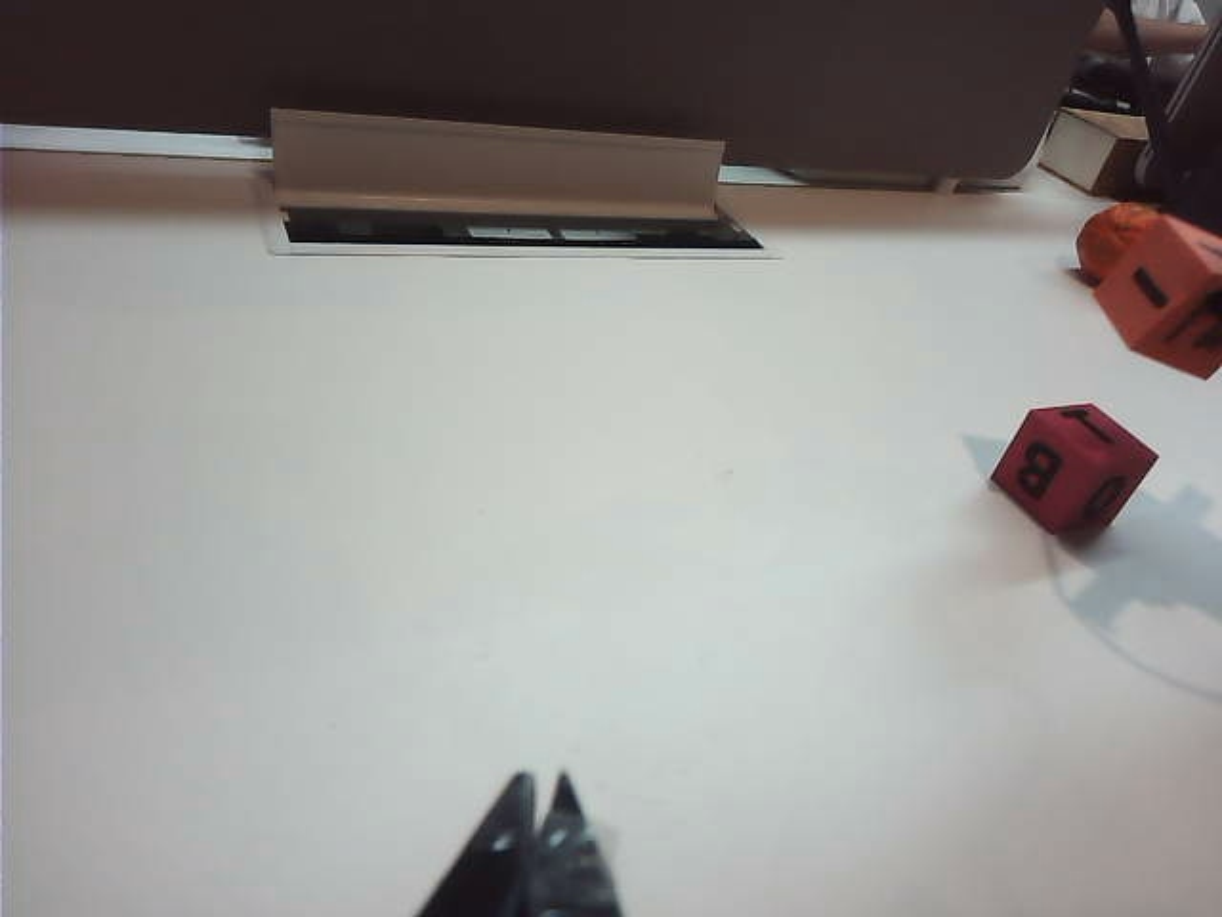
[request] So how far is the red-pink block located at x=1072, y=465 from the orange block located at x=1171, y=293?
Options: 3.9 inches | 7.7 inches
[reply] 3.9 inches
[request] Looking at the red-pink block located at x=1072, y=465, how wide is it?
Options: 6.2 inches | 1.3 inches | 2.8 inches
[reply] 2.8 inches
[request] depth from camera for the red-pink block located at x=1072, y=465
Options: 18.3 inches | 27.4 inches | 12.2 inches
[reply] 18.3 inches
